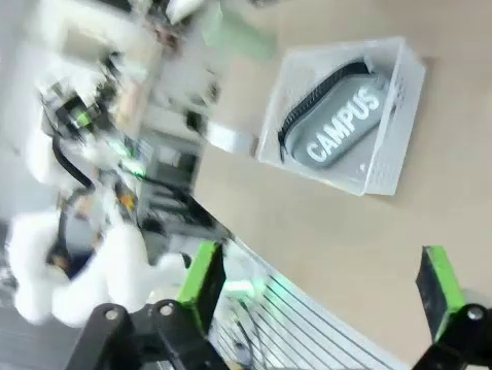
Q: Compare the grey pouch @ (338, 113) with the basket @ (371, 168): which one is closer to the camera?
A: The basket
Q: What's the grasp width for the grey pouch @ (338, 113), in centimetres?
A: 10.6 cm
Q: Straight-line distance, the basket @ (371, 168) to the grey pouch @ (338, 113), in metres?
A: 0.136 m
